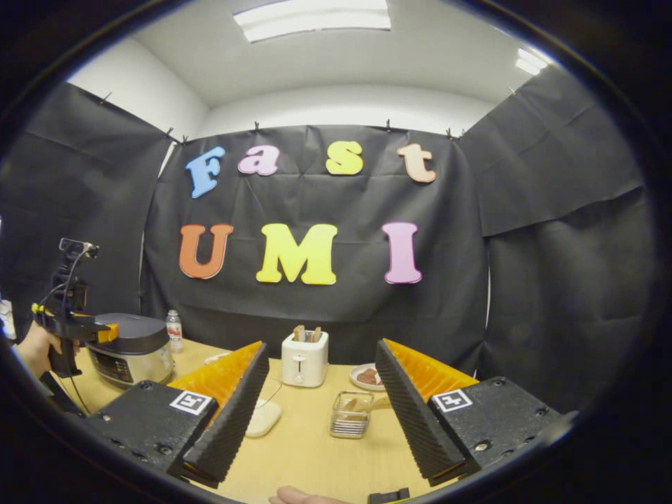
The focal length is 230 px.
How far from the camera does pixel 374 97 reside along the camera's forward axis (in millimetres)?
1657

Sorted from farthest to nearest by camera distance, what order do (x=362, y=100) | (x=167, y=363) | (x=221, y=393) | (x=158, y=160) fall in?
1. (x=362, y=100)
2. (x=158, y=160)
3. (x=167, y=363)
4. (x=221, y=393)

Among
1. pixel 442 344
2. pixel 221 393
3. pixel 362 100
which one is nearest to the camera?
pixel 221 393

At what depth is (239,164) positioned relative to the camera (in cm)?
110.2

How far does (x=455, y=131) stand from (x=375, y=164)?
77.6cm

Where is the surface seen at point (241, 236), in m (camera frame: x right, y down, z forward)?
(-0.452, -0.087, 1.011)

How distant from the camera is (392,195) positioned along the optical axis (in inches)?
42.34

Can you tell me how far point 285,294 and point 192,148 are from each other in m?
1.242

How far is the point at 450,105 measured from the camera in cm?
162.5

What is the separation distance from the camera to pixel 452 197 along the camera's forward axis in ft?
3.487

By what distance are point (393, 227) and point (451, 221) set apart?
1.072 feet

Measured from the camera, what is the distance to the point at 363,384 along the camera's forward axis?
1.831ft

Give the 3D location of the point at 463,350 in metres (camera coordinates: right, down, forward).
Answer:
(0.637, 0.533, 0.875)

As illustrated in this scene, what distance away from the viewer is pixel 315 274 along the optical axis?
0.987 metres

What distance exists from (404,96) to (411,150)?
1196mm

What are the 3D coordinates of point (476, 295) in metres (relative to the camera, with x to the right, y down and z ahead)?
(0.690, 0.234, 0.930)

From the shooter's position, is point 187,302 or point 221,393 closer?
point 221,393

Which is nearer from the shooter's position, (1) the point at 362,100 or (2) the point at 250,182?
(2) the point at 250,182

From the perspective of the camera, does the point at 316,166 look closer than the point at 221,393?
No

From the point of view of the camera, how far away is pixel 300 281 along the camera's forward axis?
3.215 feet

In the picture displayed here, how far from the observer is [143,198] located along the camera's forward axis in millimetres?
908

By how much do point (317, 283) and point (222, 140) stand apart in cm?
117.5

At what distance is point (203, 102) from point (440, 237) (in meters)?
2.928
